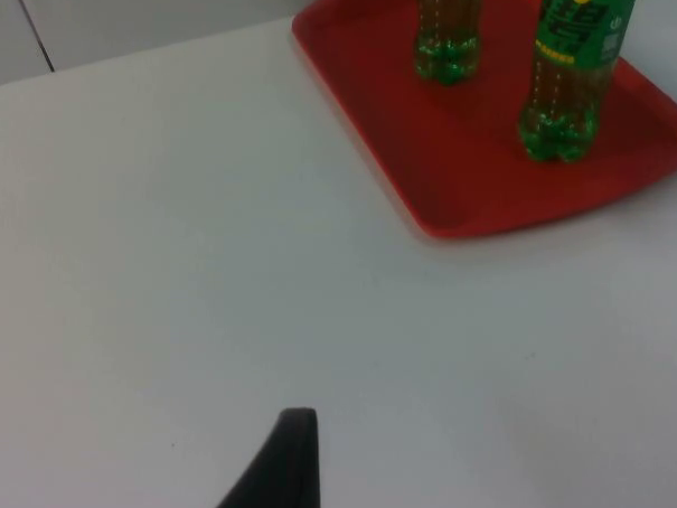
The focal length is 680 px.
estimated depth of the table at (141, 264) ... 53 centimetres
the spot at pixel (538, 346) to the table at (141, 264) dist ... 30 centimetres
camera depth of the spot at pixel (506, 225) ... 52 centimetres
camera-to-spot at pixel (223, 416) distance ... 44 centimetres
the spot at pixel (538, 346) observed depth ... 46 centimetres
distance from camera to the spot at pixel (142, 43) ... 72 centimetres
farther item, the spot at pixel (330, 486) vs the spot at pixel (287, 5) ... The spot at pixel (287, 5)
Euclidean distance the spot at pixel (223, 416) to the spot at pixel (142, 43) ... 45 centimetres
